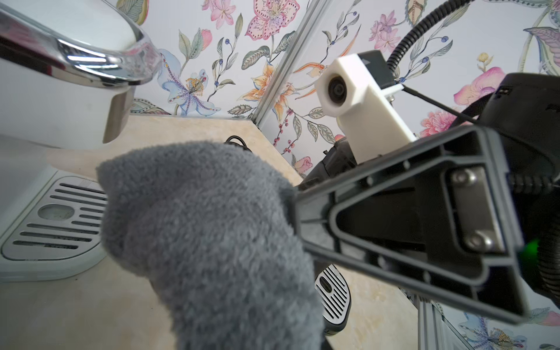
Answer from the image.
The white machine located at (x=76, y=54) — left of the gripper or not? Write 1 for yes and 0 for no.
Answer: 1
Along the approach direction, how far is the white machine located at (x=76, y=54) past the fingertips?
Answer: 59 millimetres
